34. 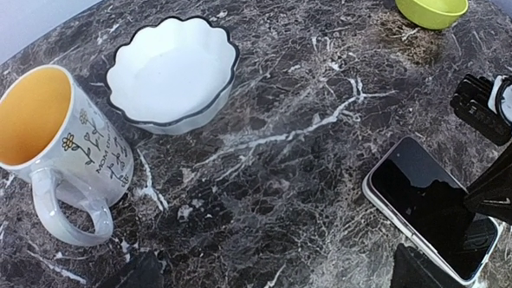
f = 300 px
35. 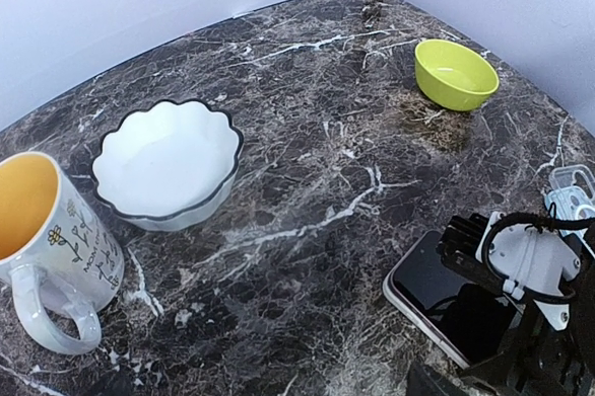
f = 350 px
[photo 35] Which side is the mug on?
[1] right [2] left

[2] left

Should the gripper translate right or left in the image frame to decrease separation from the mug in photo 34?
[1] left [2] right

[1] left

